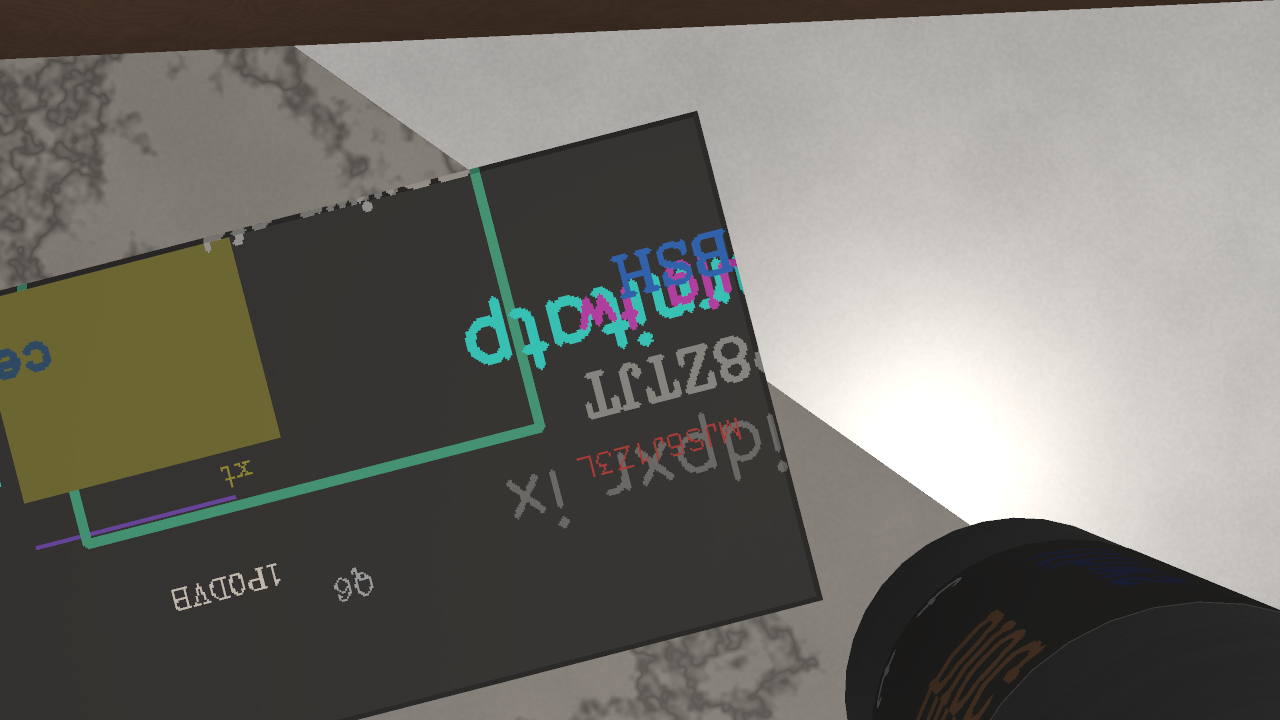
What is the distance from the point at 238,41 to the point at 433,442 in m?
0.101

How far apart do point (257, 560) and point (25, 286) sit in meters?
0.048

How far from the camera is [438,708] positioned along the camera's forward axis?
0.349 m

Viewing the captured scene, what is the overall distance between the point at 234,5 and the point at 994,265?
0.134m

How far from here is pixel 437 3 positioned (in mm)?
311

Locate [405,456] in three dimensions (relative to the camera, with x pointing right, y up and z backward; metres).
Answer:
(-0.031, -0.013, -0.272)

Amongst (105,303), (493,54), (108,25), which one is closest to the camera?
(105,303)

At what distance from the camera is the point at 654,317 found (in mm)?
272

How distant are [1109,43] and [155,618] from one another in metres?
0.185

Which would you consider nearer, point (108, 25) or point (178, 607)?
point (178, 607)

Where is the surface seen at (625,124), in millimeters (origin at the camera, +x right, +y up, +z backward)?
(-2, 40, -346)

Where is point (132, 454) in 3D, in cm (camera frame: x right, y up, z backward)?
(-6.8, -1.3, -27.2)

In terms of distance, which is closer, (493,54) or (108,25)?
(108,25)

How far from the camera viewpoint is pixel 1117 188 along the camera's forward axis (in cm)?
34.6

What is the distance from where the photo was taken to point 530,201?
0.891 feet

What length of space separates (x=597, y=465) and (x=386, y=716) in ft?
0.323

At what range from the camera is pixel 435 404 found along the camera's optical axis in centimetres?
27.2

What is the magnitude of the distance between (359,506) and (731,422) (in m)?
0.051

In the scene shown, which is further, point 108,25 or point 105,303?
point 108,25

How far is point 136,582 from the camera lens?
27.2 cm

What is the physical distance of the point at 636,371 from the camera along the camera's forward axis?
0.891ft

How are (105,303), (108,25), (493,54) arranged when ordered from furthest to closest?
1. (493,54)
2. (108,25)
3. (105,303)

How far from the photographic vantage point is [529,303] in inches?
10.69
